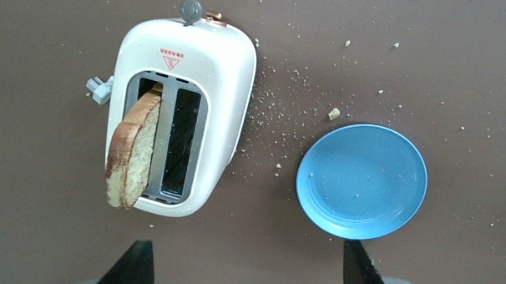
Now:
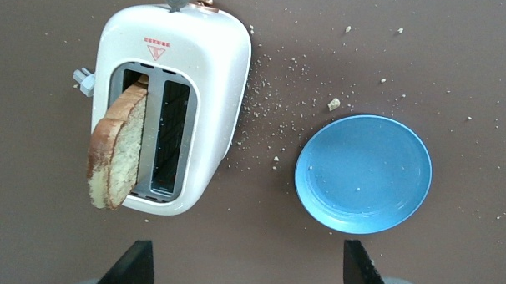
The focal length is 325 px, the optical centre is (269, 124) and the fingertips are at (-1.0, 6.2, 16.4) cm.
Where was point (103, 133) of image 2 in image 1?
[122, 136]
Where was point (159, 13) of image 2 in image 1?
[174, 27]
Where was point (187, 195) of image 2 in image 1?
[195, 198]
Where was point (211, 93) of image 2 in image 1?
[221, 101]
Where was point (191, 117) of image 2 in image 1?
[202, 123]
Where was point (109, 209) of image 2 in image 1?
[123, 208]
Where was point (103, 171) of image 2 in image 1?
[121, 171]
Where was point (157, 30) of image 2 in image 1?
[172, 42]
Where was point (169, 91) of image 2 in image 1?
[180, 99]
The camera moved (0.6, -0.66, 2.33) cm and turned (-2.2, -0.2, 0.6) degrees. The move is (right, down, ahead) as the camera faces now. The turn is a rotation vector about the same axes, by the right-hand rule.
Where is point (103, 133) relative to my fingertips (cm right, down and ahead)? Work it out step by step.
Same point in image 1: (122, 136)
Lens distortion: small
With the camera's turn undone = (122, 136) rotated by (2.2, 0.2, -0.6) degrees = (124, 125)
Disparity in x = 124 - 103 = 21 px
Pixels from centre = 124 - 269 = -145 px
Depth = (focal length * move right - pixels from centre * move ahead) / disparity = (325 * 0.6 - (-145) * 2.33) / 21 = (195 - (-337.85)) / 21 = 532.85 / 21 = 25.4 cm
Right of the camera = (x - centre x) * depth / focal length = (103 - 269) * 25.4 / 325 = -13.0 cm
Down from the camera = (y - centre y) * depth / focal length = (133 - 124) * 25.4 / 325 = 0.7 cm
Offset = (right, down, depth) - fingertips = (-13.0, 0.7, 25.4) - (-1.0, 6.2, 16.4) = (-12.0, -5.5, 9.0) cm
Between the fingers? no
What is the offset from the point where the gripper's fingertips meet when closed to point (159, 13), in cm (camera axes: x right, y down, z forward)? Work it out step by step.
Same point in image 1: (174, 27)
Lens distortion: small
With the camera's turn undone = (174, 27) rotated by (2.2, 0.2, -0.6) degrees = (173, 14)
Disparity in x = 173 - 159 = 14 px
Pixels from centre = 173 - 269 = -96 px
Depth = (focal length * move right - pixels from centre * move ahead) / disparity = (325 * 0.6 - (-96) * 2.33) / 14 = (195 - (-223.68)) / 14 = 418.68 / 14 = 29.9 cm
Right of the camera ≈ -10.3 cm
Down from the camera ≈ -10.3 cm
Offset = (right, down, depth) - fingertips = (-10.3, -10.3, 29.9) - (-1.0, 6.2, 16.4) = (-9.3, -16.5, 13.5) cm
Between the fingers? no
